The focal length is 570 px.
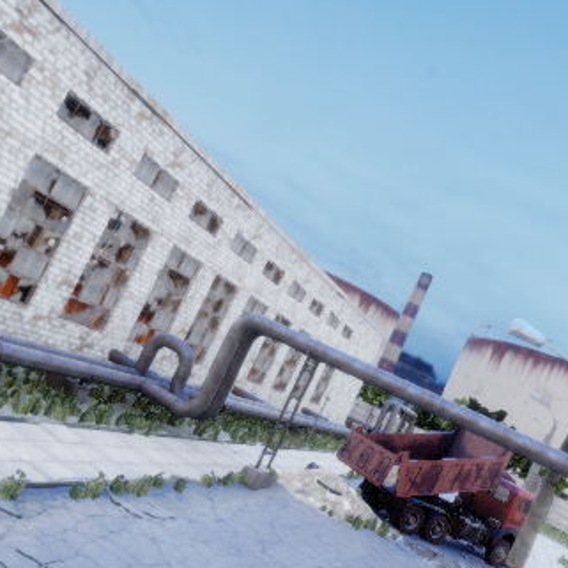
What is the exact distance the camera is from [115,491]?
40.0 feet

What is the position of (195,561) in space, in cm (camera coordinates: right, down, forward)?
(-178, 547, 1100)

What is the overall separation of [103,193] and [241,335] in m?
8.01

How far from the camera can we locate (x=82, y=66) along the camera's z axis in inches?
764

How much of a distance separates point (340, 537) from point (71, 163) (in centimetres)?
1595

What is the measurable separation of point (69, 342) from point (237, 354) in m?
7.61

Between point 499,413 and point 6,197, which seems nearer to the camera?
point 6,197

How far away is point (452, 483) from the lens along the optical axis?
24.0 metres

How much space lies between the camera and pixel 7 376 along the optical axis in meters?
16.1

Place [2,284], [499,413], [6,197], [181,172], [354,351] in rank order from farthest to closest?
[499,413] > [354,351] > [181,172] > [2,284] > [6,197]

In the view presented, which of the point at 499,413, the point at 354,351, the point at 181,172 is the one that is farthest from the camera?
the point at 499,413

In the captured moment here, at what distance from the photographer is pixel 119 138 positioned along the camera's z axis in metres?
21.9

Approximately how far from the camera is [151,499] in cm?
1309

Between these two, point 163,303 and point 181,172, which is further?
point 163,303

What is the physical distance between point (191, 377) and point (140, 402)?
10181 millimetres

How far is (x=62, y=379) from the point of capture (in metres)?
18.7

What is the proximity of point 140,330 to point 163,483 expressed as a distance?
1872cm

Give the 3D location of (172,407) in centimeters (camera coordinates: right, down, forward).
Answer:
(-417, 454, 2048)

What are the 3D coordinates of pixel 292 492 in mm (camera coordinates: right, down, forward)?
(238, 7653, 20749)

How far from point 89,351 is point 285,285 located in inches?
660

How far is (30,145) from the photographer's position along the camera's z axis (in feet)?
61.4

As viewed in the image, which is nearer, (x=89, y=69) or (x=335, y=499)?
(x=89, y=69)

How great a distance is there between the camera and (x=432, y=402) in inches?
684
